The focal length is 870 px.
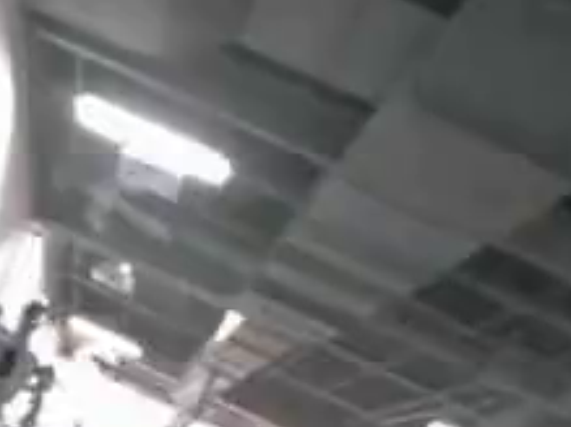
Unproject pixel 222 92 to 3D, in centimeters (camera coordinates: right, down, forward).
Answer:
(-43.6, -80.1, 583.8)

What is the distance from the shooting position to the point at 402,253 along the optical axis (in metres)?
5.897

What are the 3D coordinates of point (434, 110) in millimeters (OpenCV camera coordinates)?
(656, -462, 4147)

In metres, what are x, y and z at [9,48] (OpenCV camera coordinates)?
(-1.880, -1.126, 5.737)

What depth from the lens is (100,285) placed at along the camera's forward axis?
912.8 cm

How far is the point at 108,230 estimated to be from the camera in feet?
27.913

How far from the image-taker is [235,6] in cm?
514.0

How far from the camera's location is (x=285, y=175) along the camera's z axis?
6.645 metres

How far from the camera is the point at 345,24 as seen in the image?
4.788 metres

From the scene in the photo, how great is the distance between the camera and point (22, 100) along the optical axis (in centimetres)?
672.2

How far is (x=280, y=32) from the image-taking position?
5101 millimetres

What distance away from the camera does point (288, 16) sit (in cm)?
495.2
